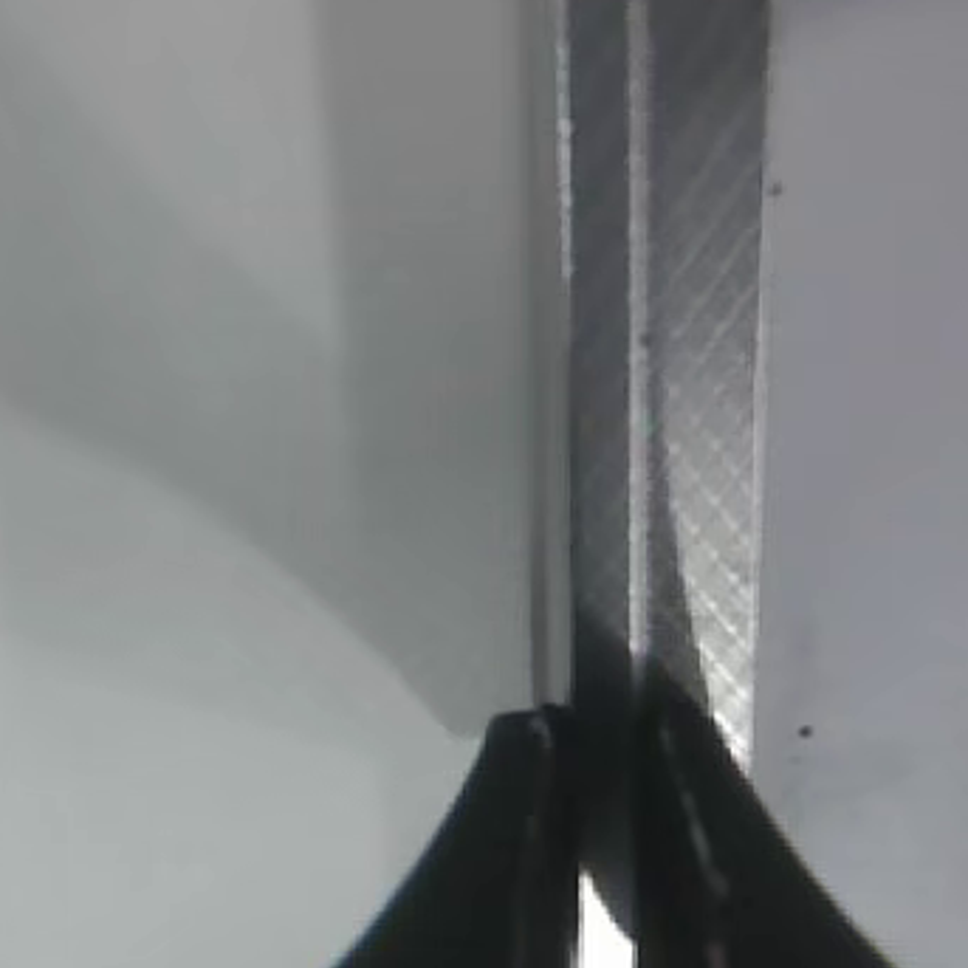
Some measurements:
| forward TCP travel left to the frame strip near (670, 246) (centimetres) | 2.2 |
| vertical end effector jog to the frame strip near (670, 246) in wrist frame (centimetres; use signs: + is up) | +4.9 |
